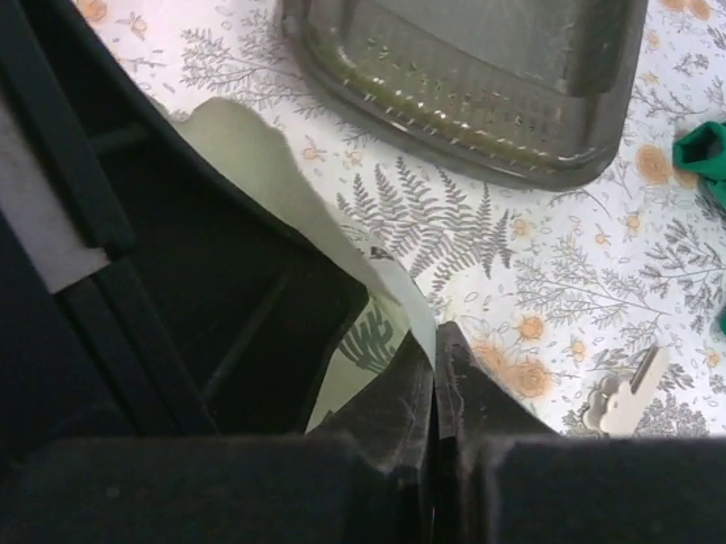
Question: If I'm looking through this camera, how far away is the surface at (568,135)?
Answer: approx. 38.1 cm

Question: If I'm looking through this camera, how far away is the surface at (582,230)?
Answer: approx. 45.8 cm

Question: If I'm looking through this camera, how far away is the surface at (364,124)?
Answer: approx. 42.3 cm

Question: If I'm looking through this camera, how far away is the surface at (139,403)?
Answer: approx. 7.8 cm

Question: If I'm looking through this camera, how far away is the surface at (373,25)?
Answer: approx. 35.9 cm

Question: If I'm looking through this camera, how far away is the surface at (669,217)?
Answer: approx. 48.5 cm

